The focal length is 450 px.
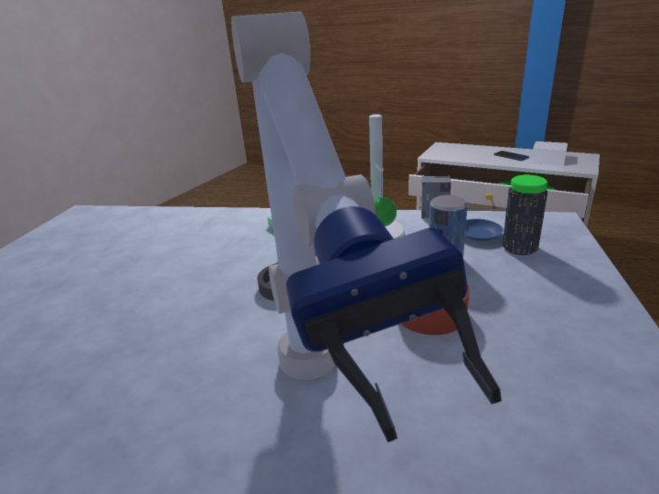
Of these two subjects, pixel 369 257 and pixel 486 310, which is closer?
pixel 369 257

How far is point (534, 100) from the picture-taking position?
8.415ft

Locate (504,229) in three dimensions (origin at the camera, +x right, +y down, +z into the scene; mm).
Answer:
(339, -34, 865)

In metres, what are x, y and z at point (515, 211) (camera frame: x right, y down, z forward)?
(0.343, -0.066, 0.823)

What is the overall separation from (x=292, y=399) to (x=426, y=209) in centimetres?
58.5

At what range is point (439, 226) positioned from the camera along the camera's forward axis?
0.802 m

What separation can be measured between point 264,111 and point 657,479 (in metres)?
0.549

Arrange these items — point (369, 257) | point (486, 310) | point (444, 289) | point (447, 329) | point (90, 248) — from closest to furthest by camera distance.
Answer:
1. point (444, 289)
2. point (369, 257)
3. point (447, 329)
4. point (486, 310)
5. point (90, 248)

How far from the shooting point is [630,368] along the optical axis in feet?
1.933

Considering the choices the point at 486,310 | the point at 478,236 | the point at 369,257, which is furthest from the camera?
the point at 478,236

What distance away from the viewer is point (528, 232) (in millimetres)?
829

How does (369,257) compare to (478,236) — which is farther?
(478,236)

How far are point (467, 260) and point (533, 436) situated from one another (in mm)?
394

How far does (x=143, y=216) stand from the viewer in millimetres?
1151

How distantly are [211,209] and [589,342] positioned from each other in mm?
886

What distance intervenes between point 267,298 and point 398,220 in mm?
393

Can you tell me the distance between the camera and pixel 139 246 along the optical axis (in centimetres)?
100.5

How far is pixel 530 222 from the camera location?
0.819m

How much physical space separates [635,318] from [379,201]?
0.445 meters

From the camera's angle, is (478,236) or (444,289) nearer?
(444,289)

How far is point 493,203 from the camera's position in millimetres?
1858

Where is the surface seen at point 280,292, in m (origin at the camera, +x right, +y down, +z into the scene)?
(-0.059, 0.055, 0.546)

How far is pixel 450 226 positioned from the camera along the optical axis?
0.794 m
